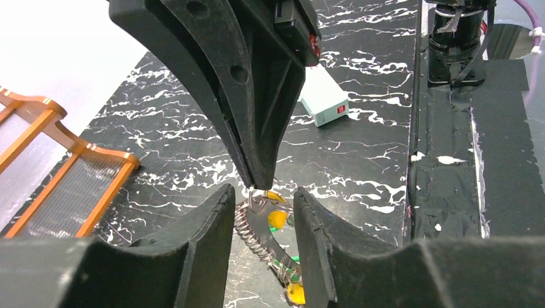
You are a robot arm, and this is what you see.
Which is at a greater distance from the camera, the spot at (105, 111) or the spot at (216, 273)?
the spot at (105, 111)
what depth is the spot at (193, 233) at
8.1 centimeters
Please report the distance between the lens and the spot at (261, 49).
14.4 centimeters
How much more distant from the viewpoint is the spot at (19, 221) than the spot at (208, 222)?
40.8 centimeters
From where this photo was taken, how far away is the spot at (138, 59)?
79.8 centimeters
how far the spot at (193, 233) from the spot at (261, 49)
10.2 centimeters
